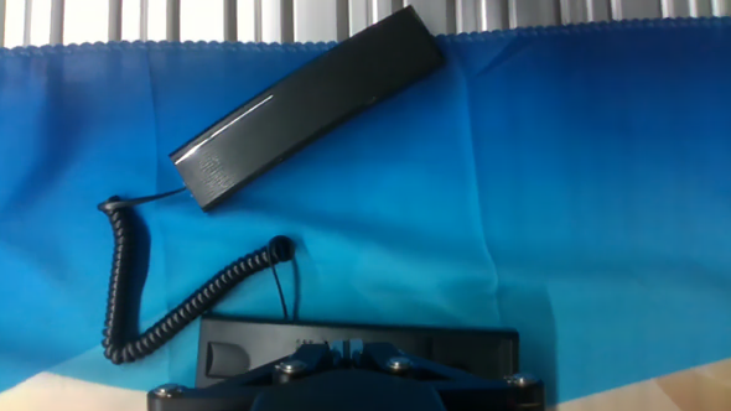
Q1. Let me know whether the surface at (620,329) is farther from the camera than 30 inches.
Options: No | Yes
A1. No

Q2. which is deeper the surface at (281,147) or the surface at (684,41)
Options: the surface at (684,41) | the surface at (281,147)
A2. the surface at (684,41)

Q3. how far away is the surface at (15,120) from the camera in this shot
Options: 5.0 inches | 14.0 inches | 23.2 inches | 8.4 inches
A3. 14.0 inches

Q4. how far away is the surface at (440,19) from the camera in this shot
Options: 15.4 inches | 9.2 inches
A4. 15.4 inches

Q5. How far from the surface at (70,362) is the surface at (440,19)?
Options: 2.9 inches | 13.2 inches | 8.0 inches | 4.8 inches
A5. 13.2 inches

Q6. Camera-to-surface at (34,259) range?
Options: 2.5 inches | 7.9 inches | 14.1 inches | 4.4 inches
A6. 14.1 inches

Q7. How far away does the surface at (70,362) sit from the point where this was shot?
Options: 14.1 inches | 27.1 inches
A7. 14.1 inches

